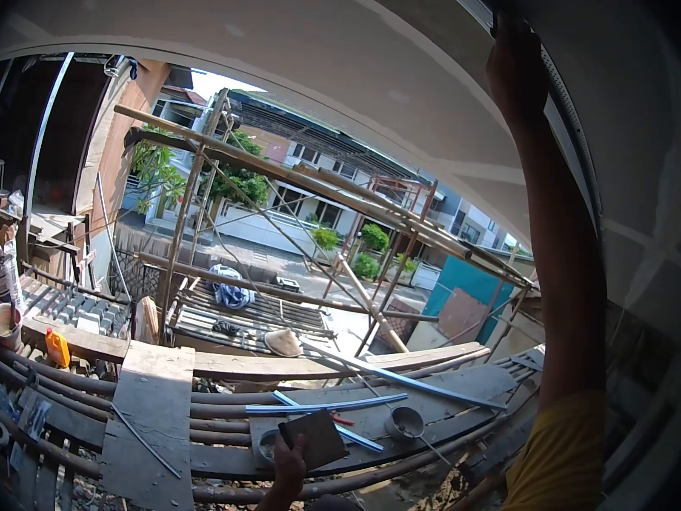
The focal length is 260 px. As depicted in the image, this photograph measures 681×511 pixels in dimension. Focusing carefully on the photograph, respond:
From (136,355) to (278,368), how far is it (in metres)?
0.721

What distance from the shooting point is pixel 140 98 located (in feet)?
7.781

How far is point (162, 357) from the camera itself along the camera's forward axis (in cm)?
93.6

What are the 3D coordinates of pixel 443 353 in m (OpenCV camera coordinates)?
(0.852, 0.798, 1.929)

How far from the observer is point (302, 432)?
1.368ft

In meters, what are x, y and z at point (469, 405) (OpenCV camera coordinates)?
(0.862, 0.988, 1.371)

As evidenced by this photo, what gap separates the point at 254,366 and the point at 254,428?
39.9 cm

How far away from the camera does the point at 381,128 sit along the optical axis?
1.190 m

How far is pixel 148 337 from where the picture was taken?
109.13 inches

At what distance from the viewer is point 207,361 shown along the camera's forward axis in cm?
107.0

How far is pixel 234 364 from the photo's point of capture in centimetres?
114.3

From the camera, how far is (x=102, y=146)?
1935mm

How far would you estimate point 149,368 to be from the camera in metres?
0.842

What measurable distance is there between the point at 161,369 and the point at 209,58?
4.547ft

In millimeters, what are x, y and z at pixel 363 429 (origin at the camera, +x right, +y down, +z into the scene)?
(110, 782, 992)
